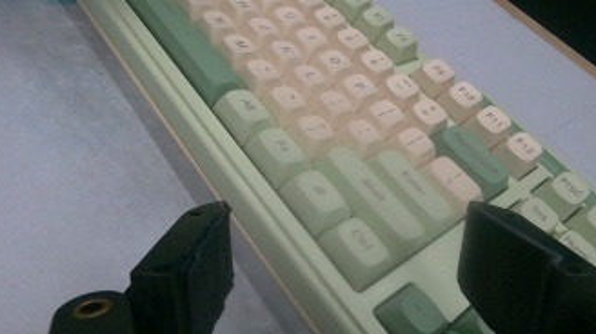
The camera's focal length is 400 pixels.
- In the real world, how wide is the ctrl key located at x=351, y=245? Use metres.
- Somewhere near 0.022 m.
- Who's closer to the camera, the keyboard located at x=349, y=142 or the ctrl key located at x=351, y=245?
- I'd say the ctrl key.
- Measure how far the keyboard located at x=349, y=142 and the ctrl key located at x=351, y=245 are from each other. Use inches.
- Around 2.0 in.
